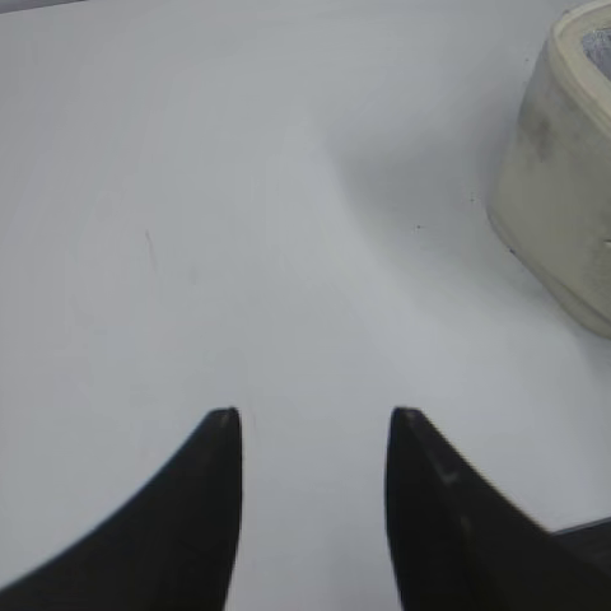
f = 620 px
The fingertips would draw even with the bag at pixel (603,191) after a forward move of 22.1 cm.
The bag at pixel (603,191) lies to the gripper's right.
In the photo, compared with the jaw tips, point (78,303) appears higher.
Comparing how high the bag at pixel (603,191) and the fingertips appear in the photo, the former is higher.
